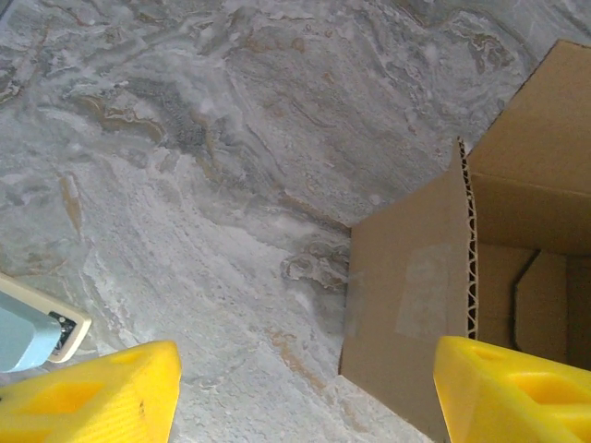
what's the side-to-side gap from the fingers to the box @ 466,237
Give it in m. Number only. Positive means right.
0.065
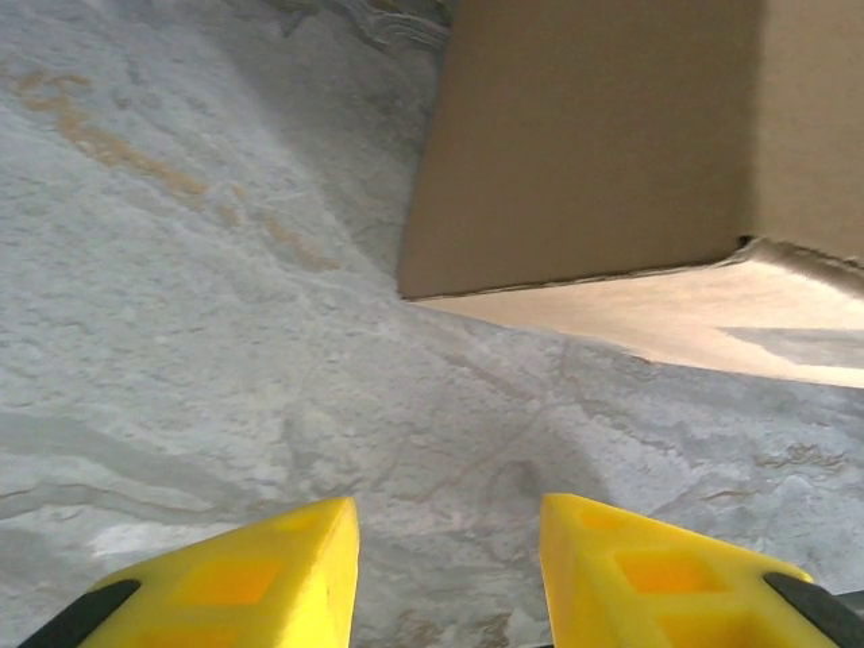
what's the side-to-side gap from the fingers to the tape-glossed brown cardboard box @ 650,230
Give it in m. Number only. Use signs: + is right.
0.032
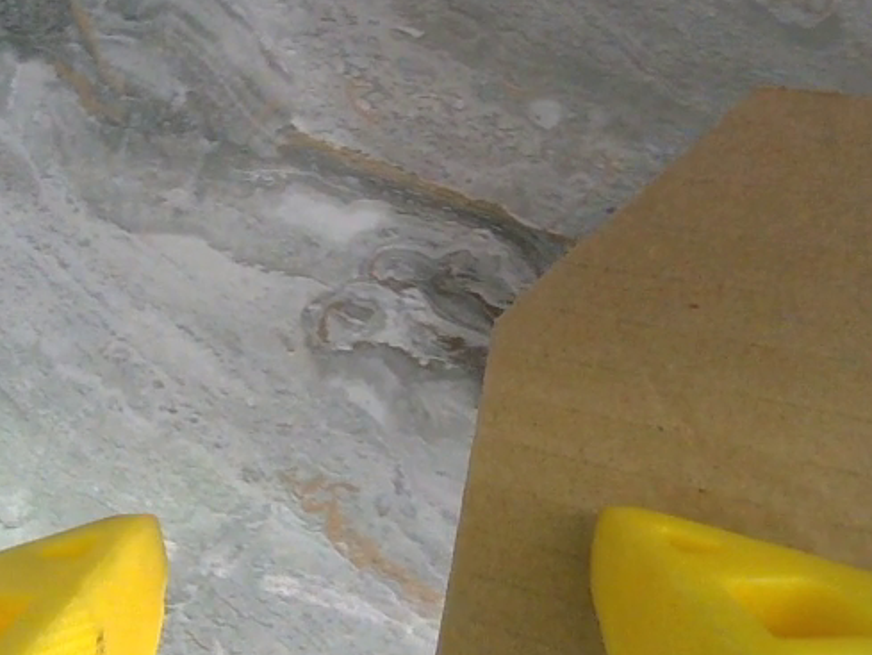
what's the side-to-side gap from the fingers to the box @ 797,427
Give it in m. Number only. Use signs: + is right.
0.055
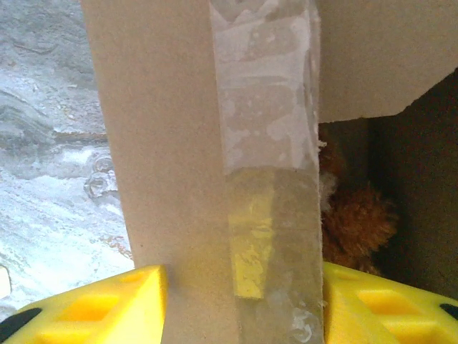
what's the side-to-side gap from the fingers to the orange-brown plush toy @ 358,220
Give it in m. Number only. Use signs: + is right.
0.067
